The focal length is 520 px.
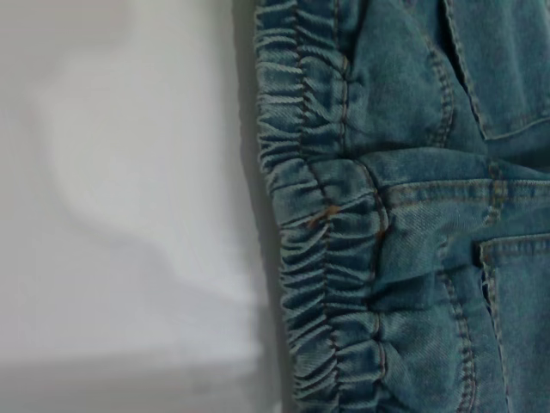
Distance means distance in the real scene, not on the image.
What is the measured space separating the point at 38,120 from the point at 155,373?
9.1 centimetres

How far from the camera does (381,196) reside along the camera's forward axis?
210 millimetres

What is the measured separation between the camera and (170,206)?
0.188 metres

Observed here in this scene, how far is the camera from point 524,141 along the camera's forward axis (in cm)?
31.5

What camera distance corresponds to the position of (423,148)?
22.7 cm

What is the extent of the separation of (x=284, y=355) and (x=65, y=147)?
4.50 inches

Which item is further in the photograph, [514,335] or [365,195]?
[514,335]

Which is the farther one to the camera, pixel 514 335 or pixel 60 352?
pixel 514 335

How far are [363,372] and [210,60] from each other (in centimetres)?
13.6

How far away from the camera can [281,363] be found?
210 mm

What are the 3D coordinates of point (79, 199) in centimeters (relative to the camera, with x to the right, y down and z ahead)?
(-6.1, -0.4, 17.0)

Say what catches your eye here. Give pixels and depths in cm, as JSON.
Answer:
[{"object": "shorts", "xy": [322, 215], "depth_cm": 20.1}]

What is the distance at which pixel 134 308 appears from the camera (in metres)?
0.177

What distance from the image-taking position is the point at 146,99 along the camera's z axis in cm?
18.5

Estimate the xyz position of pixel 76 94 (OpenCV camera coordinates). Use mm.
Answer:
(-63, -38, 172)

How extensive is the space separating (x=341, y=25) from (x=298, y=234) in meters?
0.091

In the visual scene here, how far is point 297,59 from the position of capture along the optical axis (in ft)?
0.678

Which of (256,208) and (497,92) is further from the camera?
(497,92)
